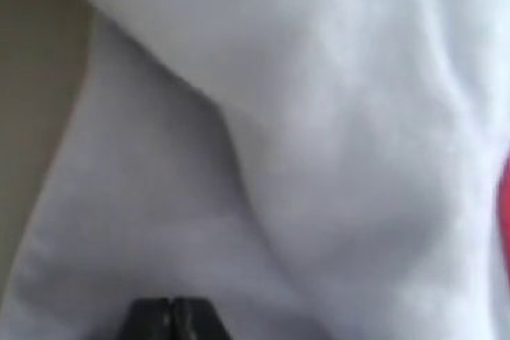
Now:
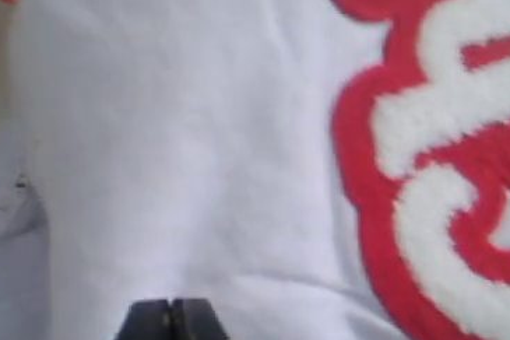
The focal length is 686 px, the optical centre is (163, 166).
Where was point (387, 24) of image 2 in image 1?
moved
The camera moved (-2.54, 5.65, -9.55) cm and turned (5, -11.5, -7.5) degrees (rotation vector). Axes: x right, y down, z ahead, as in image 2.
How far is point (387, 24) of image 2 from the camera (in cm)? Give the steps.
Same point in image 1: it moved, so can't triangulate
Estimated depth ≈ 16.8 cm
